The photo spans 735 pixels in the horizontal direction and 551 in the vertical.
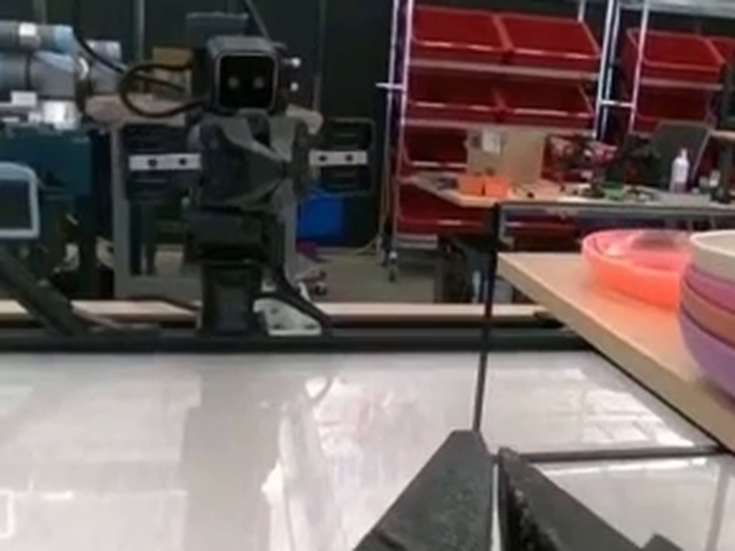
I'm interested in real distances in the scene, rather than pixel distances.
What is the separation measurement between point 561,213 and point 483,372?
2.35 m

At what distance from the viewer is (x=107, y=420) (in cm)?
58.3

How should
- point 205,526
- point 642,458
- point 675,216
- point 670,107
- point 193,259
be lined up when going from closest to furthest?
point 205,526, point 642,458, point 193,259, point 675,216, point 670,107

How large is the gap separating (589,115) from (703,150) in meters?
0.77

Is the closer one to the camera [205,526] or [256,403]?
[205,526]

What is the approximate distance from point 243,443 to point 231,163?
0.630 feet

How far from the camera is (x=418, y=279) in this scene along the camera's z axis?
3.85m

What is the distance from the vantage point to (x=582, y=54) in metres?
4.12

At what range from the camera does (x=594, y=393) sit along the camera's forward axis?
2.263ft

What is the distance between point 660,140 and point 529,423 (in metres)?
3.16

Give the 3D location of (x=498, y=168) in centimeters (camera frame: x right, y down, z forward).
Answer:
(52.7, -42.5, 327.5)

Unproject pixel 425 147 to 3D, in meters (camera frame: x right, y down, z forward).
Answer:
(0.287, -0.616, 4.017)

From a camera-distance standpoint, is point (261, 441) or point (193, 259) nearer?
point (261, 441)

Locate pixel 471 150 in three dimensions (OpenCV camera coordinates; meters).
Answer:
(0.424, -0.503, 3.340)

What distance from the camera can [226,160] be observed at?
22.50 inches

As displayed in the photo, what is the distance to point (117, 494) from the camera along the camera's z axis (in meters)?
0.48

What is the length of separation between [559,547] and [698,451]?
0.56 meters

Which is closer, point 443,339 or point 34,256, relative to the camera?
point 443,339

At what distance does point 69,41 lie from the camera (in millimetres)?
2507

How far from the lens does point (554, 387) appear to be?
69.9 centimetres

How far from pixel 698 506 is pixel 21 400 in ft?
1.57

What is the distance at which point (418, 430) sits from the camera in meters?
0.59

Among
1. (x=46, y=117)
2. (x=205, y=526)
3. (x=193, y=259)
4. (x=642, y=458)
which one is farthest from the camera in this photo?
(x=46, y=117)
